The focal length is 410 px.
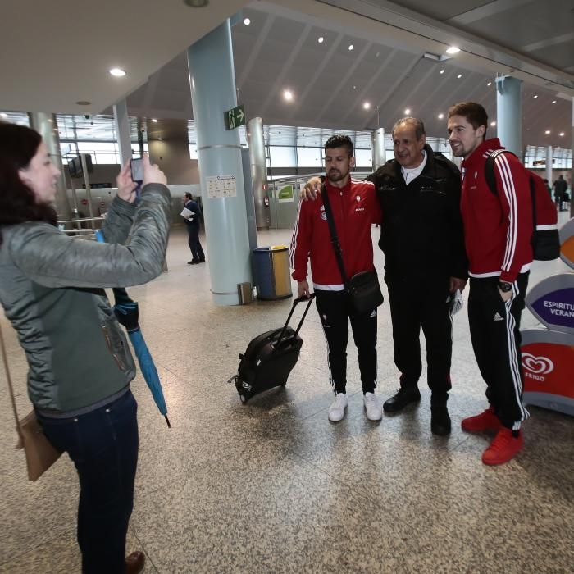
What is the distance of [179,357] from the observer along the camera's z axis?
415 cm

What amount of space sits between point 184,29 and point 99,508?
4.52m

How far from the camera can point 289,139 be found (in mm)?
26734

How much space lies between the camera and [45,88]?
5844 millimetres

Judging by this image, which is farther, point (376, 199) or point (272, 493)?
point (376, 199)

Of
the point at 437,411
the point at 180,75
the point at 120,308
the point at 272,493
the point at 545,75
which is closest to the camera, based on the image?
the point at 120,308

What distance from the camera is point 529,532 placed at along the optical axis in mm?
1762

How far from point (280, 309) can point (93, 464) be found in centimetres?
454

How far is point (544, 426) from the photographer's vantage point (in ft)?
8.37

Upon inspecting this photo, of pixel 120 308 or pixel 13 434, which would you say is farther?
pixel 13 434

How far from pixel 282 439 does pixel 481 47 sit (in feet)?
10.7

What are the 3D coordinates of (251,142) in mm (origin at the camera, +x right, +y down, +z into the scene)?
(-1657, -6724, 19109)

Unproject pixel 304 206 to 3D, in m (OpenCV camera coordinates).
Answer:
(0.12, -0.53, 2.71)

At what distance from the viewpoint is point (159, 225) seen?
3.79 ft

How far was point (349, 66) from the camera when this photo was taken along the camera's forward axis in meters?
18.7

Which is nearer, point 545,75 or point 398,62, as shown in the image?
point 545,75

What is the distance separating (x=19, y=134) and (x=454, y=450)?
2.51 m

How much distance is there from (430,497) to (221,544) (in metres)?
1.01

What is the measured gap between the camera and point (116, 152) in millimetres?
28188

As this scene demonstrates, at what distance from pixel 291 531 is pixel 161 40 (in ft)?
15.9

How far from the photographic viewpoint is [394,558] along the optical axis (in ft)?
5.50

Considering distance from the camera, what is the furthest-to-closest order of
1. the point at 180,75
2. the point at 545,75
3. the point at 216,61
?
the point at 180,75
the point at 216,61
the point at 545,75

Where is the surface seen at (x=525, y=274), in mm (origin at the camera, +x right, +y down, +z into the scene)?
(1319, -70, 2277)
